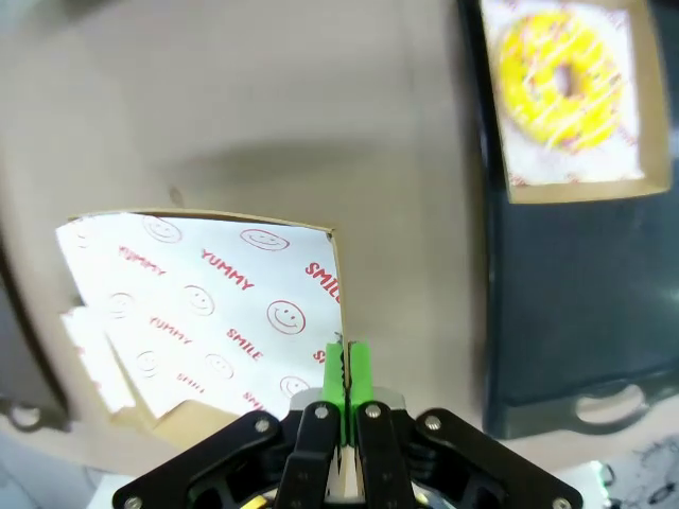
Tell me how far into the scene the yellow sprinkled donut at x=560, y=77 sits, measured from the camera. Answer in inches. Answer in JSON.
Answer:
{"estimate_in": 7.4}
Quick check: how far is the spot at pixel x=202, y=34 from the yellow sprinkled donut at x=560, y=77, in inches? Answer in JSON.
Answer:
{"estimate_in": 9.5}
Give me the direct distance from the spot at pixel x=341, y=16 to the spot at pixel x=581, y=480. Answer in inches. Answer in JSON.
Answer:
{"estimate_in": 26.5}
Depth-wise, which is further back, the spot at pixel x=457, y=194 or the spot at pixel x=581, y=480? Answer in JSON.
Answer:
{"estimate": "spot at pixel x=581, y=480"}
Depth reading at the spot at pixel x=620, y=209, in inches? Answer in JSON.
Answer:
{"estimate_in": 9.6}
